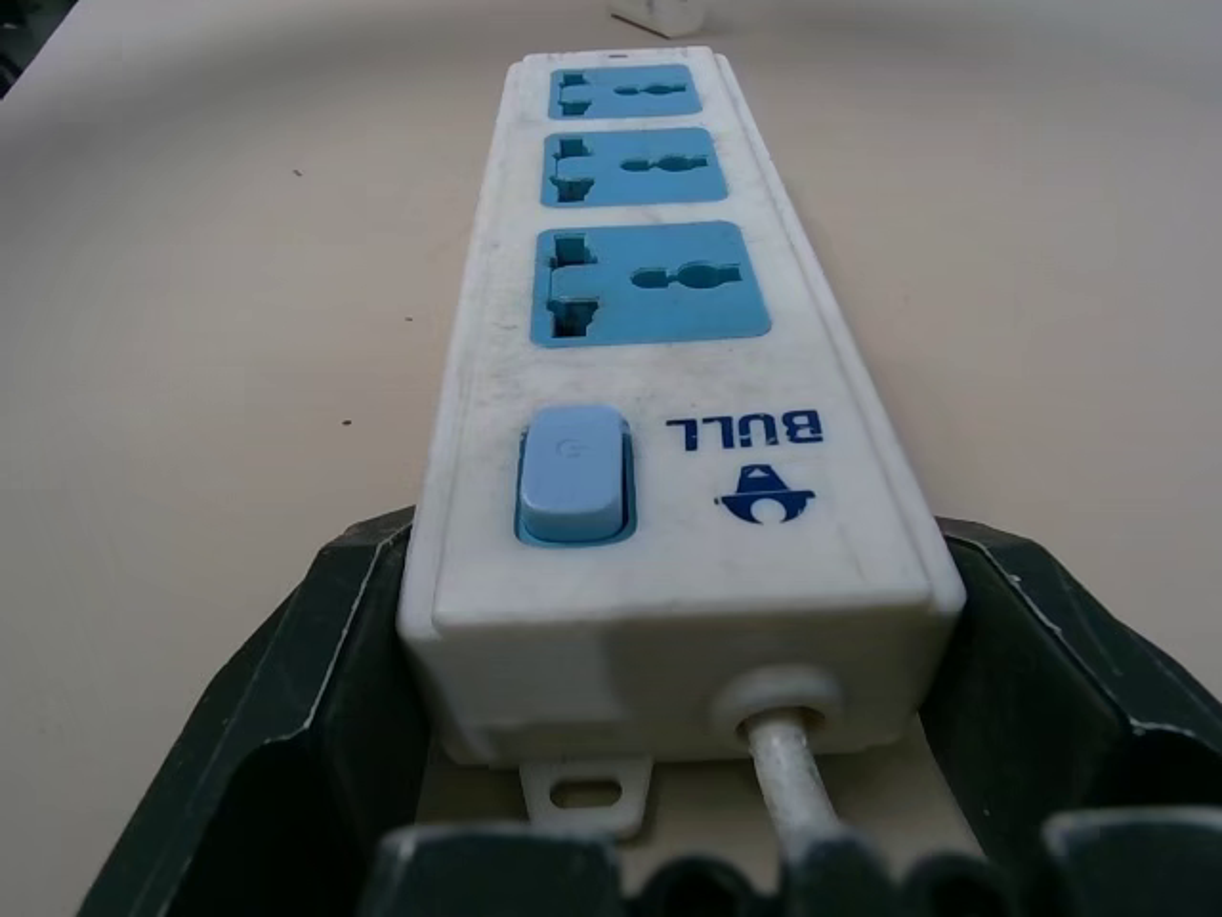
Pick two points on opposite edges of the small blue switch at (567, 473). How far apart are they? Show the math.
Real span ≈ 1.1 cm
Opposite edges: (522, 473), (625, 475)
Span in the image = √((625 - 522)² + (475 - 473)²) = 103 px
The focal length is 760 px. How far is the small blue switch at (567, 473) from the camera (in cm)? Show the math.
Depth = focal length × real span / span in the image = 760 × 1.1 / 103 = 8.1 cm
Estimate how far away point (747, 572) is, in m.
0.07
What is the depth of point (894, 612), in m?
0.07
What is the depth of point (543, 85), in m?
0.17
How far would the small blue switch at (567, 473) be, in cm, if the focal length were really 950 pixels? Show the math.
Depth = focal length × real span / span in the image = 950 × 1.1 / 103 = 10.1 cm
